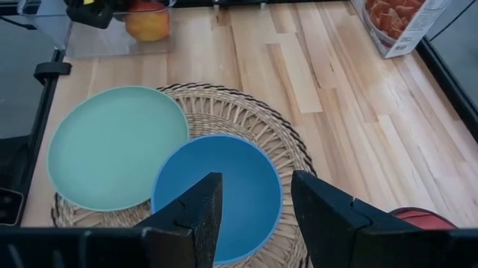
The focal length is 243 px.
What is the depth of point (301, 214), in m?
0.098
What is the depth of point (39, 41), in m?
0.471
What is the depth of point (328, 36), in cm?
52.6
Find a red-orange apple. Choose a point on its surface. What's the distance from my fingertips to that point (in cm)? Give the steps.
Where the fingertips would meet: at (260, 176), depth ≈ 10.9 cm
Red-orange apple: at (146, 21), depth ≈ 44.0 cm
Ahead = object depth - fingertip depth = 44.0 - 10.9 = 33.1 cm
Right of the fingertips ≈ -17.5 cm
Down from the fingertips ≈ -22.9 cm
Straight-line distance = √(ahead² + right² + down²) = √(33.1² + (-17.5)² + (-22.9)²) = 43.9 cm
